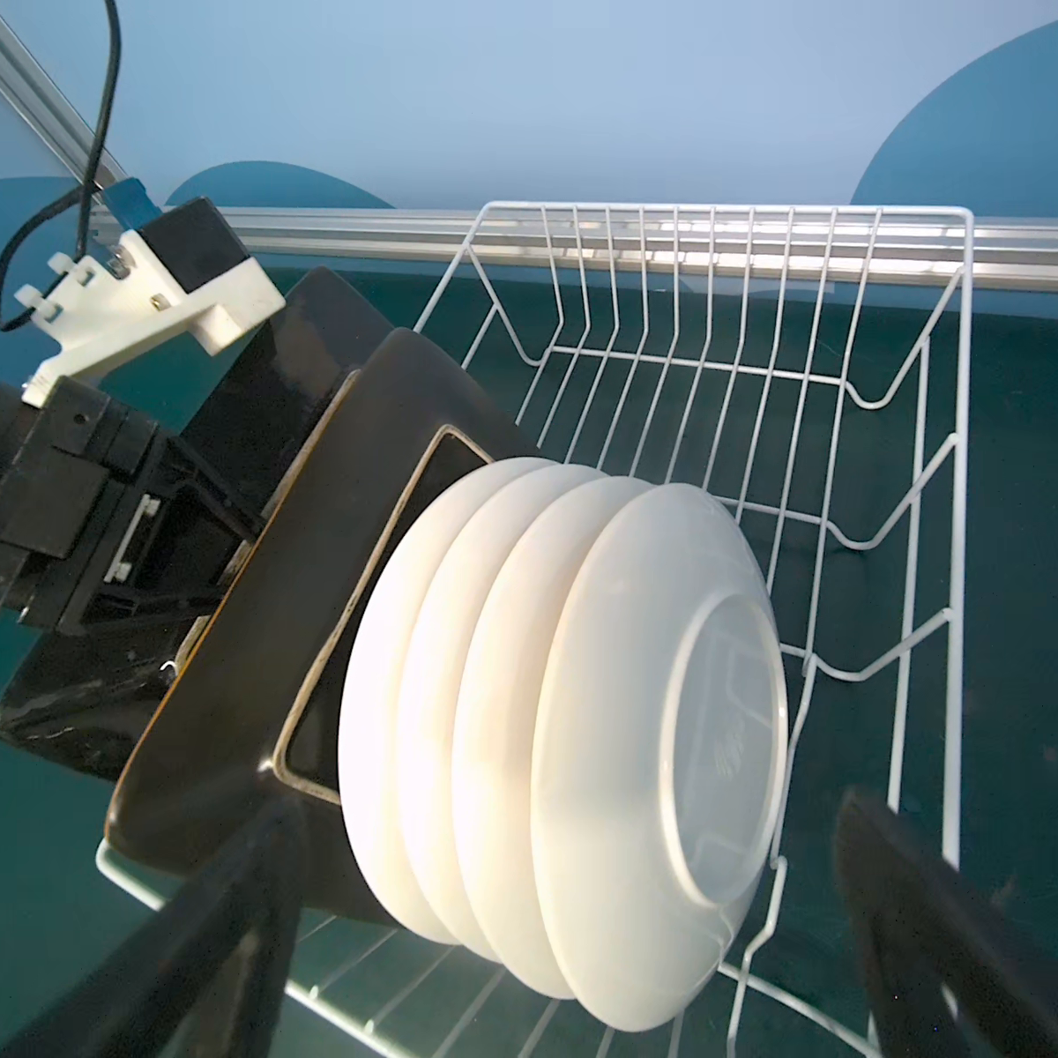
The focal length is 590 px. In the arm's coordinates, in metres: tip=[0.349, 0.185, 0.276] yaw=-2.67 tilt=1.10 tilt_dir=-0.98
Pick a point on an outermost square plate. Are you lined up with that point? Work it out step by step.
Outermost square plate: at (91, 725)
Going straight down, the gripper lands at: (641, 897)
Error right in the image ≈ -0.179 m
Error up in the image ≈ 0.042 m
Image right, in the arm's axes = (cos(yaw), sin(yaw)) = (cos(-2.67), sin(-2.67)) = (-0.891, -0.454)
Image up, in the arm's axes = (-sin(yaw), cos(yaw)) = (0.454, -0.891)
Move = error right × image right + error up × image up = -0.179 × (-0.891, -0.454) + 0.042 × (0.454, -0.891) = (0.179, 0.044) m
New position = tip + move = (0.349, 0.185) + (0.179, 0.044) = (0.528, 0.229) m
Distance to move = √(0.179² + 0.044²) = 0.184 m
Lined up (within 0.02 m)? 0.184 ≥ 0.02, so no
